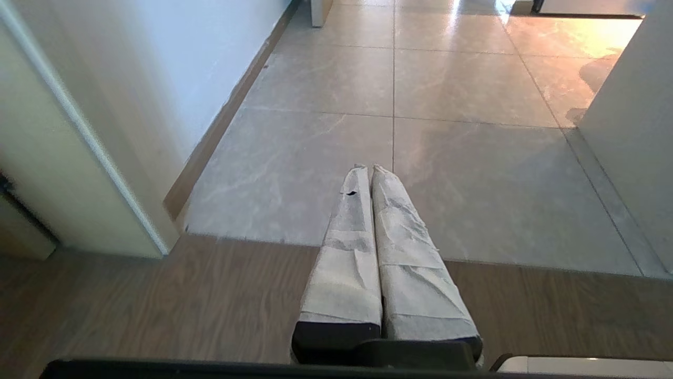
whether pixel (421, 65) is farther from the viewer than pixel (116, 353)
yes
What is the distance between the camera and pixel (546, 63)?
Close to 162.3cm.
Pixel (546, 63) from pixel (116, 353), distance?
About 196.9cm apart.
